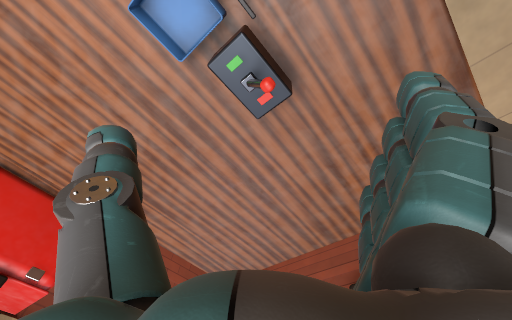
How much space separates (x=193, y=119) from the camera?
2.193ft

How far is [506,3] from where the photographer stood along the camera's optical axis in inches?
43.25

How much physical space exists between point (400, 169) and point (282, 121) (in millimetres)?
543

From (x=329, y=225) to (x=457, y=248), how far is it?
90.6cm

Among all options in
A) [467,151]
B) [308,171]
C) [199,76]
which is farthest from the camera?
[308,171]

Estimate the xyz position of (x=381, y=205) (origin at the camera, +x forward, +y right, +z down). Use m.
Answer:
(0.138, 0.068, 0.025)

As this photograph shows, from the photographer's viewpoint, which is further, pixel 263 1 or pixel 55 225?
pixel 55 225

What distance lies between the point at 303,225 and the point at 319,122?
1.374ft

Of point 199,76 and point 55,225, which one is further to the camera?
point 55,225

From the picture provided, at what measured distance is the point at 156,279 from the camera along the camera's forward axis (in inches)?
3.34

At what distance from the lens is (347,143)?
0.679 metres

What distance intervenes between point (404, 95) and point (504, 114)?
1824mm

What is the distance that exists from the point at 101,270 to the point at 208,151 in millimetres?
660

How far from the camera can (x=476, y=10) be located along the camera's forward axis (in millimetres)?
1122

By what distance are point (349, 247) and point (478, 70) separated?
145.2 cm

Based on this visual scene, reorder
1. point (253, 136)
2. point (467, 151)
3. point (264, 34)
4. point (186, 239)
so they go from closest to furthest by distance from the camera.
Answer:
point (467, 151), point (264, 34), point (253, 136), point (186, 239)

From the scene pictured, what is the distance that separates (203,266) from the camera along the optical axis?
3.736ft

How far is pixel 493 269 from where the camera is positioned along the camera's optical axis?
4.2 cm

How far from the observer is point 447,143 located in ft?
0.237

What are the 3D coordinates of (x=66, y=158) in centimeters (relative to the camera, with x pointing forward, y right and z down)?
(78.9, -58.6, -0.5)

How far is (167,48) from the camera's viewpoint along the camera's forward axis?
0.513 m

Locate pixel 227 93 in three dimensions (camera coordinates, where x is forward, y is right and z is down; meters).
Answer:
(0.616, -0.069, -0.161)

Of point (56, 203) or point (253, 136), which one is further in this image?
point (253, 136)
